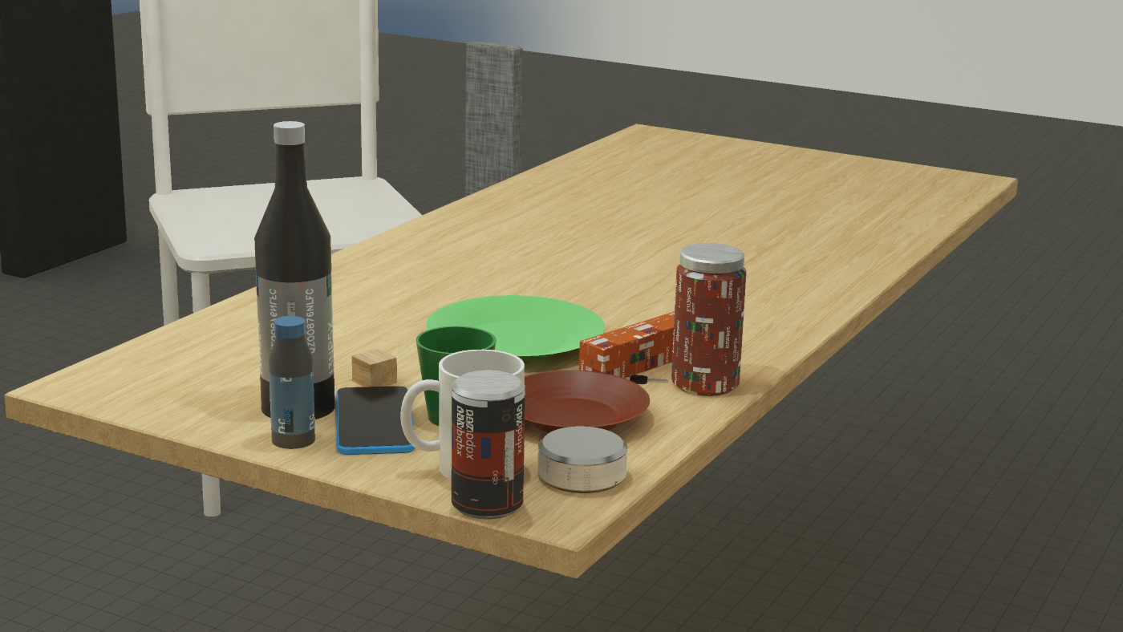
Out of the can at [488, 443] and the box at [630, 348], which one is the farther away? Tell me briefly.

The box is more distant.

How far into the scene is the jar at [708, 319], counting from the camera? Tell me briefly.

Depth: 1.79 metres.

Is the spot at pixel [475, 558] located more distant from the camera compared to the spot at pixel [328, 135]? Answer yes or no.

no

